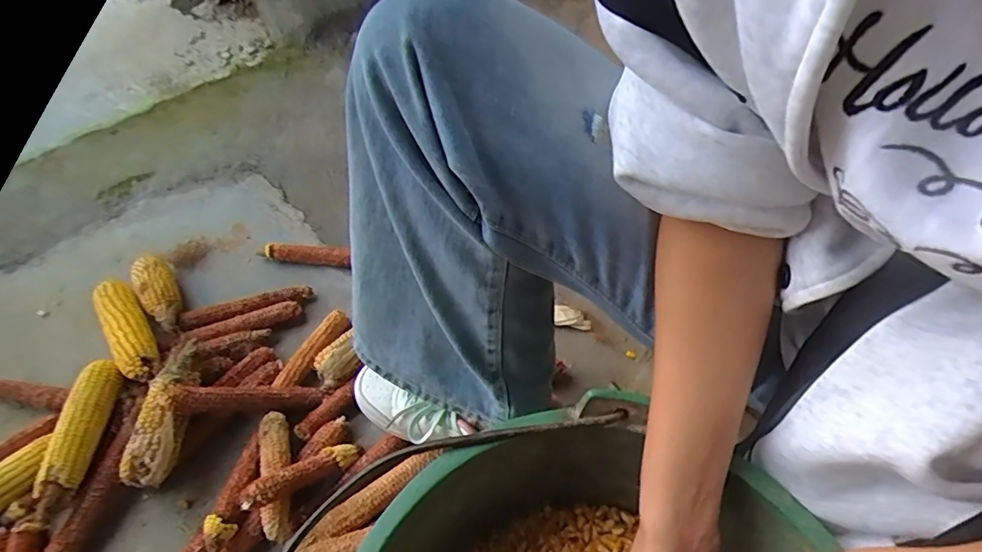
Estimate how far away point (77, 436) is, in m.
0.568
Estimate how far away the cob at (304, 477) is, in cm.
53.5
